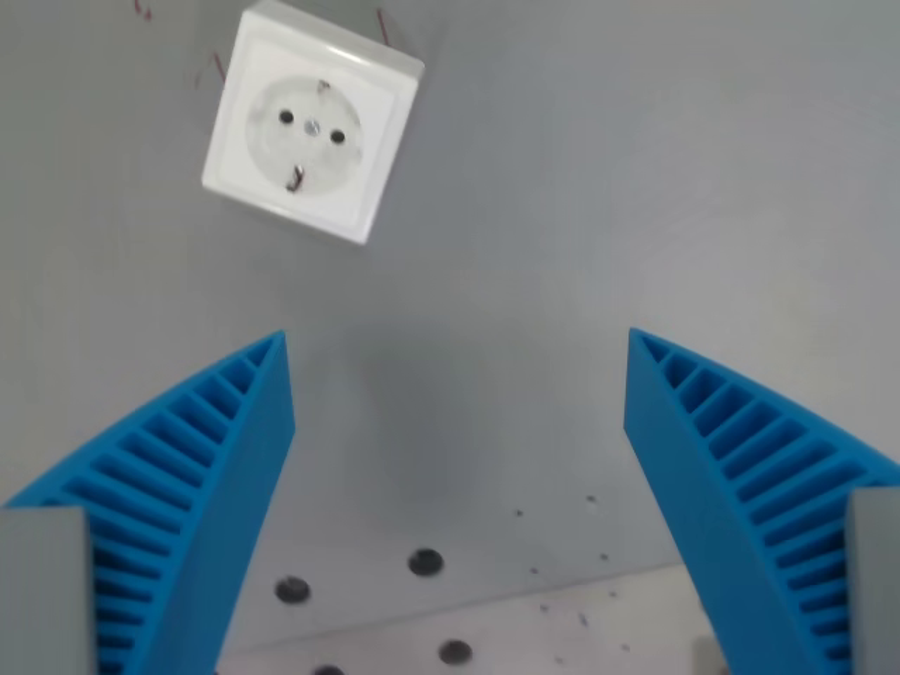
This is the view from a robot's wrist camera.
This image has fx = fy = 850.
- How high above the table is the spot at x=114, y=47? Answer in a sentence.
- Relative to the table, the height of the spot at x=114, y=47 is 0.0 inches.
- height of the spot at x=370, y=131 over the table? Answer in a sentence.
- Measured up from the table, the spot at x=370, y=131 is at 2.0 inches.
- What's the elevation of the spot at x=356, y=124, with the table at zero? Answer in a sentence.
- Relative to the table, the height of the spot at x=356, y=124 is 1.6 inches.
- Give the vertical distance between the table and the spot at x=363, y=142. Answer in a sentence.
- Relative to the table, the height of the spot at x=363, y=142 is 2.0 inches.
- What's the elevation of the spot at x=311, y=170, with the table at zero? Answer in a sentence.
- Relative to the table, the height of the spot at x=311, y=170 is 1.5 inches.
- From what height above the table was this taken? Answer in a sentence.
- The lens's height over the table is 13.5 inches.
